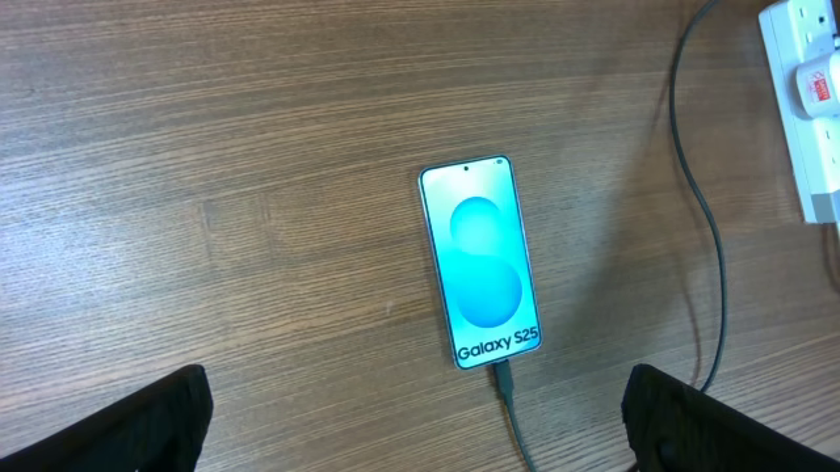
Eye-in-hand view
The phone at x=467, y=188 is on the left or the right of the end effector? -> The phone? right.
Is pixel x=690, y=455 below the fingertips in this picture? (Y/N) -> Y.
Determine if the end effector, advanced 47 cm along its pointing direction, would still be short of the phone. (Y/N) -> N
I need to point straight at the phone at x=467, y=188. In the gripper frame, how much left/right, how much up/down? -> It's 3.3 cm to the right and 2.9 cm down in the gripper's frame.
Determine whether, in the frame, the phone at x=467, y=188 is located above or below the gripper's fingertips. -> The phone at x=467, y=188 appears above the gripper's fingertips in the frame.
